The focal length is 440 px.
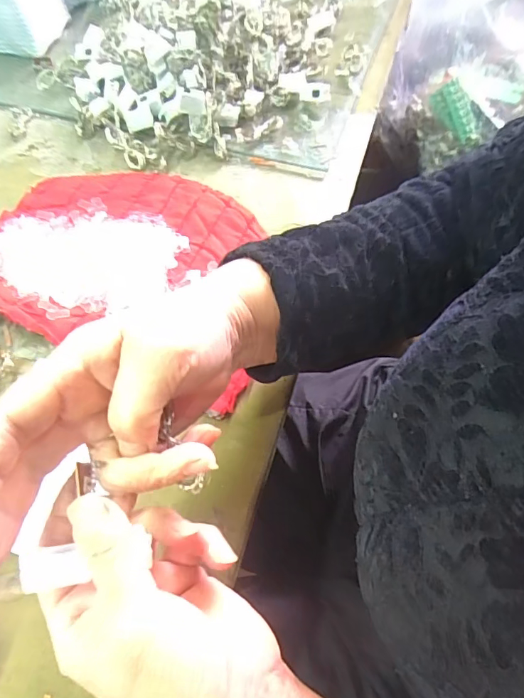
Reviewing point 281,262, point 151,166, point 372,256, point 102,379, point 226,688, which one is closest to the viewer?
point 226,688

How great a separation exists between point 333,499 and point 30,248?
1.147ft

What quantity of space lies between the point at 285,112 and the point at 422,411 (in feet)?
1.368

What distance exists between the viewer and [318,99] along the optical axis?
50.1 centimetres

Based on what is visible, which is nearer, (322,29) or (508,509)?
(508,509)

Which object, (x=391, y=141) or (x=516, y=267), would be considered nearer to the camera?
(x=516, y=267)

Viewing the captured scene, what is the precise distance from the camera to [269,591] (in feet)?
1.248

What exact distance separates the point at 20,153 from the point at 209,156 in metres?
0.197

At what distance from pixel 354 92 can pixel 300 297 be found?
0.383 m

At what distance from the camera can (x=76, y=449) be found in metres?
0.193

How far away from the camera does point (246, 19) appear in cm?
49.8

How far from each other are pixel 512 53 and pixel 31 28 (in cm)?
56.1

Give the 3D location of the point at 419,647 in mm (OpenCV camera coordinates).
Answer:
(56, 109, 156)

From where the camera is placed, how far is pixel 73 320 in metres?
0.344

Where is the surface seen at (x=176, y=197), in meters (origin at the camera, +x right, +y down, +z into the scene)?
(-0.083, -0.138, 0.430)

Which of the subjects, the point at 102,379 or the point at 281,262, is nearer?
the point at 102,379

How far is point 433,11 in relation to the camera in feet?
2.004

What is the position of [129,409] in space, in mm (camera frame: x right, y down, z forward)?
(-55, 26, 174)

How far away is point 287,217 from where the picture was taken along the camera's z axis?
0.437 metres

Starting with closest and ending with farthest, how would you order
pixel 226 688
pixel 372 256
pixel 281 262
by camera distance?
pixel 226 688 → pixel 281 262 → pixel 372 256

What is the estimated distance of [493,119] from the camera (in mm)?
613

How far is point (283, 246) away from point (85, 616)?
203 millimetres

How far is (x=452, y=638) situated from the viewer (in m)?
0.146
